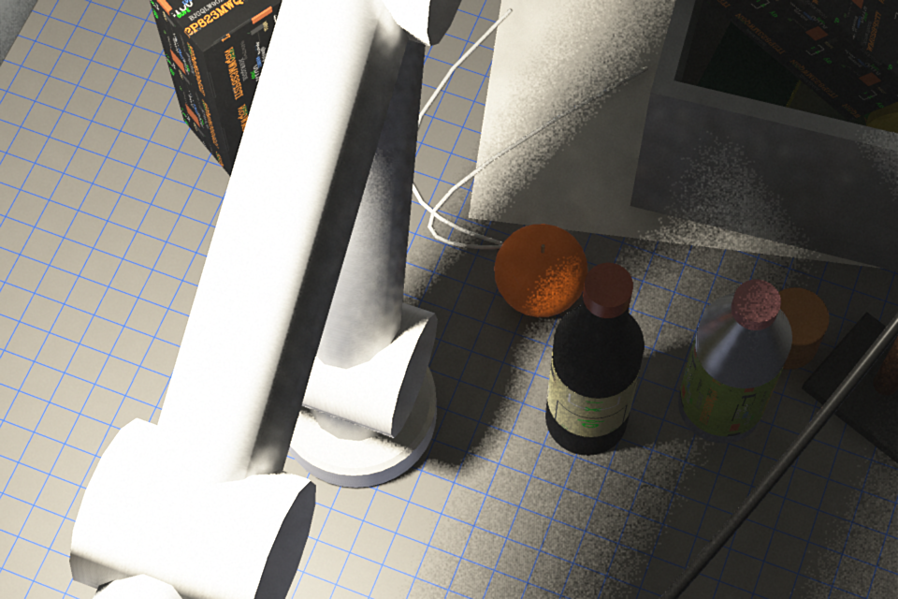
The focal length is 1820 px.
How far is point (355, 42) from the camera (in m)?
0.893
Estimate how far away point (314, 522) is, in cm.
129.3
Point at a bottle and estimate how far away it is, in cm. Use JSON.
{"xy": [595, 365], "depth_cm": 117.1}
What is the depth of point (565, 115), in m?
1.424
